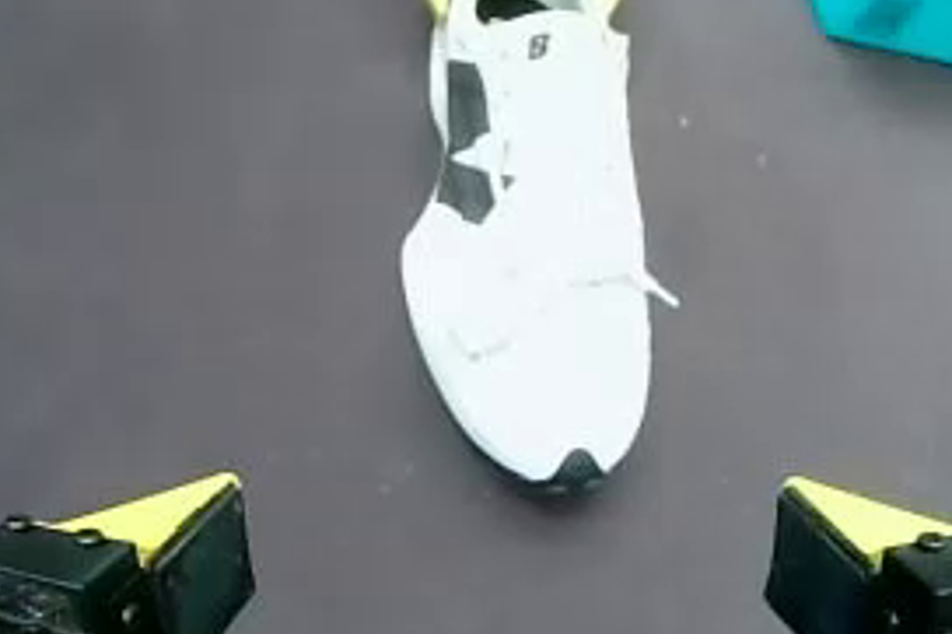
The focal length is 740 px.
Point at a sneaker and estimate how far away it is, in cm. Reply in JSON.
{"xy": [526, 281], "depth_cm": 30.6}
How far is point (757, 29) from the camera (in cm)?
50.7
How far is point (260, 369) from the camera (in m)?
0.336
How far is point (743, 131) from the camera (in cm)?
45.7
